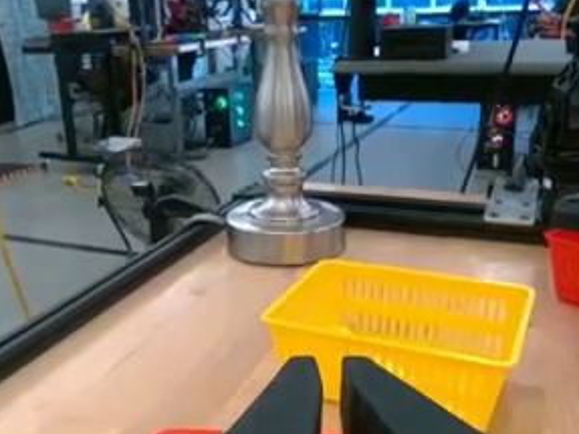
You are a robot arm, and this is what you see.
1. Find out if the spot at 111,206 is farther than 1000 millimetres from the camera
yes
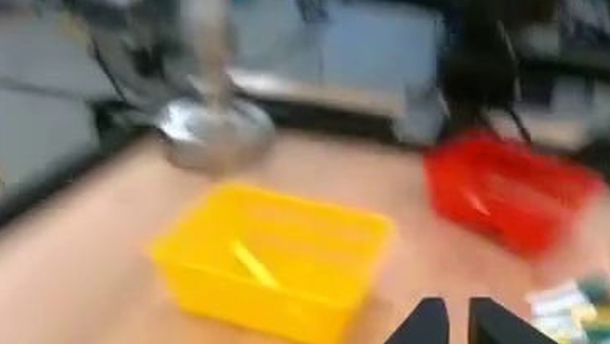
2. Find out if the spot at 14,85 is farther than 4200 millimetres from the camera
no
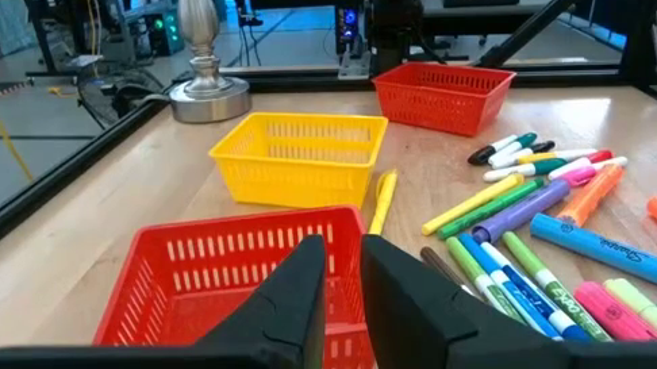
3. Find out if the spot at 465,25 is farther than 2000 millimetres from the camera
no
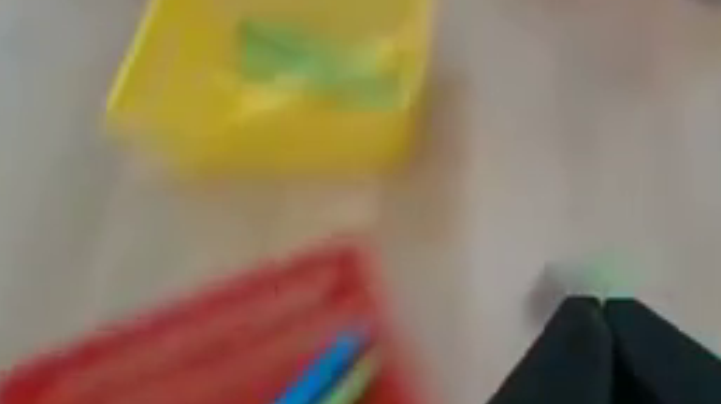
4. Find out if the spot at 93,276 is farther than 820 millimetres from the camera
no
